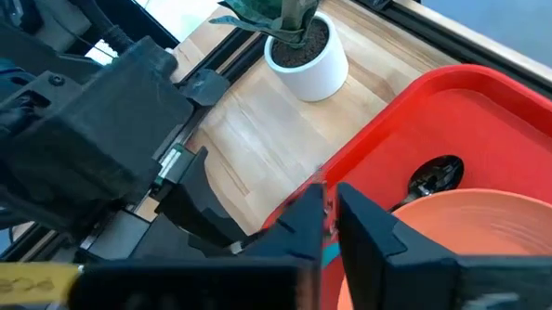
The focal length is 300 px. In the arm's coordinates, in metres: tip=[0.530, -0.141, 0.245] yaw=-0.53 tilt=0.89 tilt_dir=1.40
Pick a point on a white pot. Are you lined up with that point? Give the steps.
White pot: pixel (307, 68)
Going straight down, the gripper lands at: (406, 256)
Gap right in the picture ≈ -0.076 m
Gap up in the picture ≈ 0.209 m
Picture right, in the arm's axes = (cos(yaw), sin(yaw)) = (cos(-0.53), sin(-0.53)) = (0.863, -0.506)
Picture up, in the arm's axes = (-sin(yaw), cos(yaw)) = (0.506, 0.863)
Move = gap right × picture right + gap up × picture up = -0.076 × (0.863, -0.506) + 0.209 × (0.506, 0.863) = (0.040, 0.219) m
Target = tip + move = (0.530, -0.141) + (0.040, 0.219) = (0.570, 0.078) m
Length of the move = √(0.040² + 0.219²) = 0.223 m
Lined up (within 0.02 m)? 0.223 ≥ 0.02, so no
